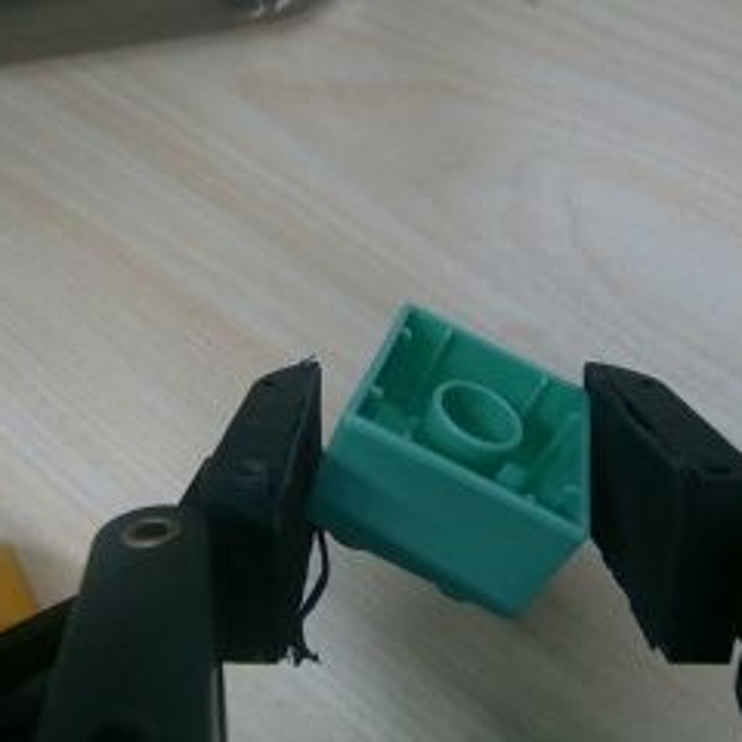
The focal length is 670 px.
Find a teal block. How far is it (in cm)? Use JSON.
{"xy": [446, 490], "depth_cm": 8.2}
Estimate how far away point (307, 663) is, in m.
0.133
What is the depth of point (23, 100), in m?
0.184
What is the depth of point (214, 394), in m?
0.152
